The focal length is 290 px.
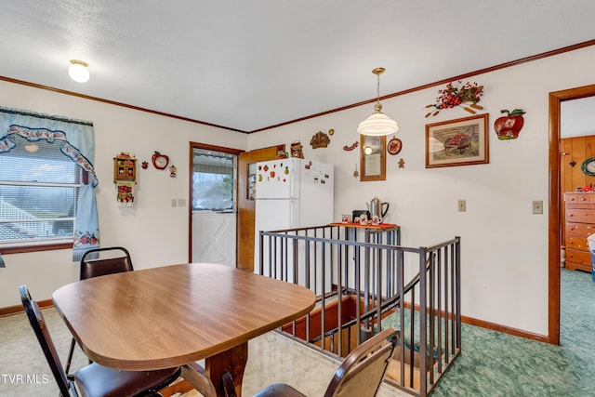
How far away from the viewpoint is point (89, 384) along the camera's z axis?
1.16 m

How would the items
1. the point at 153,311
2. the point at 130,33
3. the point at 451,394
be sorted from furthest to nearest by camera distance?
the point at 130,33 > the point at 451,394 > the point at 153,311

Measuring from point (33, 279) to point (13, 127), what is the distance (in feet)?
5.13

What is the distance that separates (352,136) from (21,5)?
312 cm

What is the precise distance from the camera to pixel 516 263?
252 cm

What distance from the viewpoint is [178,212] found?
4.12 metres

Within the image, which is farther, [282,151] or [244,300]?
[282,151]

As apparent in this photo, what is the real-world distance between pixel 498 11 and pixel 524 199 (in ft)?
5.01

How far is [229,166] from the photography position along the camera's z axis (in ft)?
16.7

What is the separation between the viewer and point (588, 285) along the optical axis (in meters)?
3.88

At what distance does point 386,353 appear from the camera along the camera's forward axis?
2.63ft

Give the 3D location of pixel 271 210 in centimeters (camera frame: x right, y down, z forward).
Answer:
(-33, 16, 366)

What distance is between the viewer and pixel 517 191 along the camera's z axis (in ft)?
8.27

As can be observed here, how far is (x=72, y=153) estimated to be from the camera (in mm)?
3189

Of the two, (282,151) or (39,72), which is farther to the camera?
(282,151)

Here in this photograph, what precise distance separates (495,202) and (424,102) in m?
1.23

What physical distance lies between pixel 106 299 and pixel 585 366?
3041 mm

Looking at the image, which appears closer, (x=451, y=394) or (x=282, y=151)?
(x=451, y=394)

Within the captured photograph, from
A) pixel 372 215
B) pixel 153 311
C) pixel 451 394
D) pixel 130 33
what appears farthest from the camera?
pixel 372 215

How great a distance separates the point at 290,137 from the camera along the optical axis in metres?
4.42

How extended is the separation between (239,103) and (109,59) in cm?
145

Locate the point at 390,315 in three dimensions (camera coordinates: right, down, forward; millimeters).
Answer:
(991, 1243, 3029)

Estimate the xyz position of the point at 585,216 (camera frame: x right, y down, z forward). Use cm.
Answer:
(477, 29, 473)
